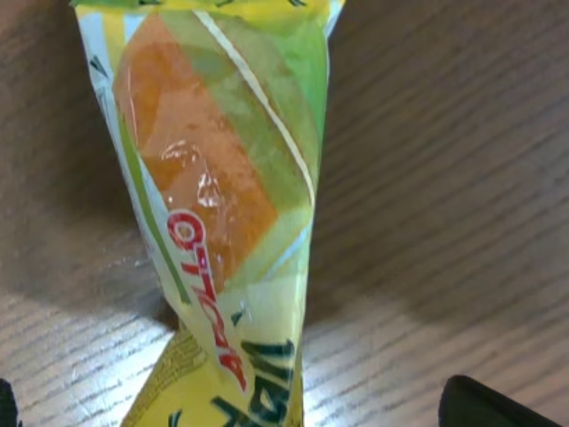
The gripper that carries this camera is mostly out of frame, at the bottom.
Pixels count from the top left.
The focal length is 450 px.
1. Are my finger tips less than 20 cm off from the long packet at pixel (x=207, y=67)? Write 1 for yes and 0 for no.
1
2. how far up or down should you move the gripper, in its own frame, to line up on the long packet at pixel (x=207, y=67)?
up by 6.7 cm
